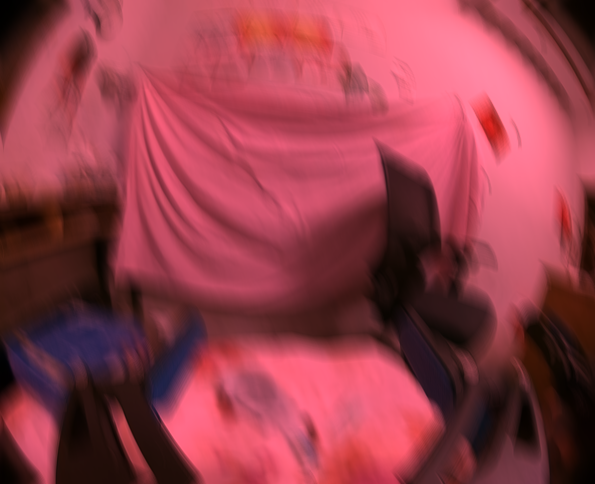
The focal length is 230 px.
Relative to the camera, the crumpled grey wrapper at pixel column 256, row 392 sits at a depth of 8.4 inches.
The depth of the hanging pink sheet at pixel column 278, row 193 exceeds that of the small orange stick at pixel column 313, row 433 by 30.9 inches.
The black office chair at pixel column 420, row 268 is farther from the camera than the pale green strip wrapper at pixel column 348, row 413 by 11.4 inches.
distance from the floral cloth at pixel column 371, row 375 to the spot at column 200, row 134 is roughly 43.0 inches
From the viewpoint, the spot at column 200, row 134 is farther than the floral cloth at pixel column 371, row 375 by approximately 22.7 inches.
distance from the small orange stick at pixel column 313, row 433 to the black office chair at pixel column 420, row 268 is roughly 18.4 inches
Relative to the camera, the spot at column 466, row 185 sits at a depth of 38.3 inches.
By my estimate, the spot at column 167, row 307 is 43.6 inches from the camera.
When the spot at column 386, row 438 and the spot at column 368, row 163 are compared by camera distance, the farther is the spot at column 368, row 163.
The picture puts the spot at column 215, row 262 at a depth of 38.9 inches.
